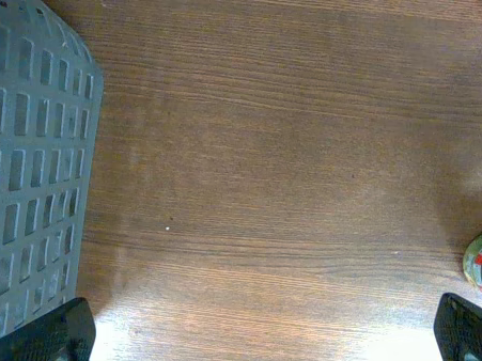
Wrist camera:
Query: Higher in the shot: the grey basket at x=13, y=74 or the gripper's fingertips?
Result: The grey basket at x=13, y=74
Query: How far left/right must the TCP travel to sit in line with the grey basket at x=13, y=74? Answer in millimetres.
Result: Left by 158 millimetres
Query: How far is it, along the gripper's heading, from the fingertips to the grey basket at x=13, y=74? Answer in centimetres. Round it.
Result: 15 centimetres
